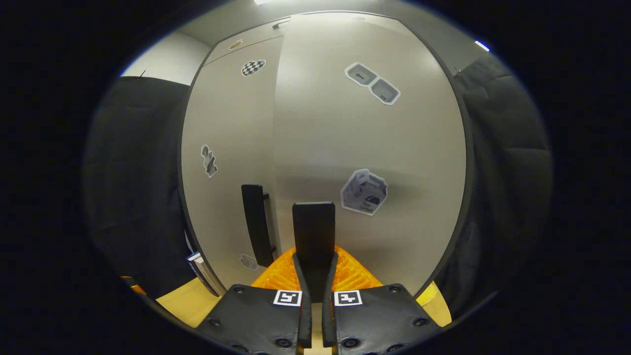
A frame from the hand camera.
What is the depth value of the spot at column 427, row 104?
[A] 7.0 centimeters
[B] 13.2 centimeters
[B] 13.2 centimeters
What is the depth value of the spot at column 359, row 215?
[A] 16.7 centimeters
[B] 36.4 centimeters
[A] 16.7 centimeters
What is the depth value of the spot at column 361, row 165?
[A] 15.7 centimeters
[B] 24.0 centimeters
[A] 15.7 centimeters
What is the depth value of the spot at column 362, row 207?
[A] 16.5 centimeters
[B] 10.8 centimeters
[A] 16.5 centimeters
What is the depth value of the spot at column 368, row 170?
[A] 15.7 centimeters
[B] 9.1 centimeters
[A] 15.7 centimeters
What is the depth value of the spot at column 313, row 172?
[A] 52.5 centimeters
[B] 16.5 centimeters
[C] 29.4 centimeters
[B] 16.5 centimeters
